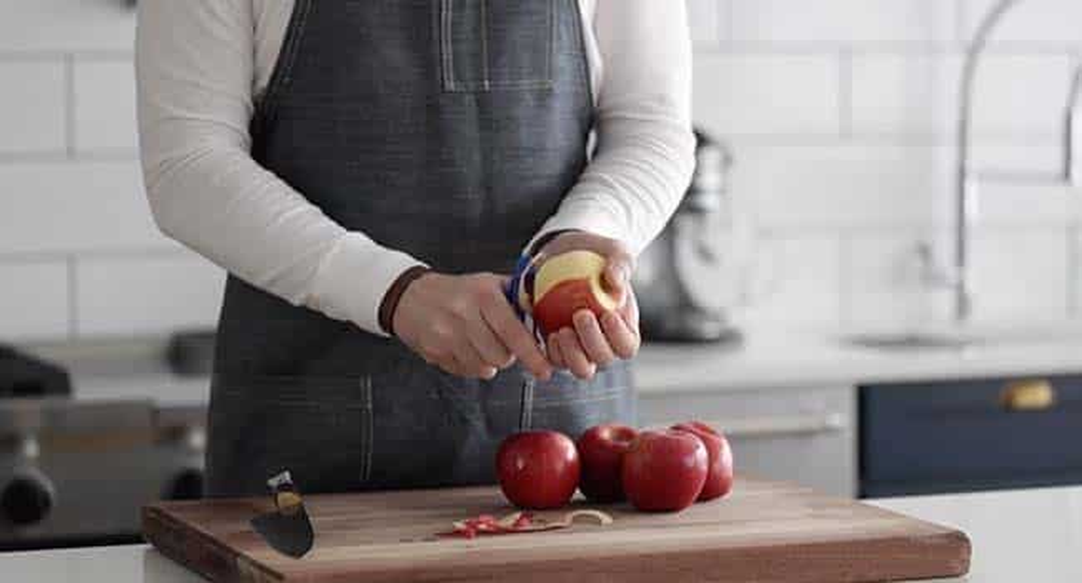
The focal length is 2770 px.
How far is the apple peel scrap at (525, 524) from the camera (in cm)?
246.5
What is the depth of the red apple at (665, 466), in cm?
254.8
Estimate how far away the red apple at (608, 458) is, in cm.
263.4
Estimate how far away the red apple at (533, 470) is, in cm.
258.9
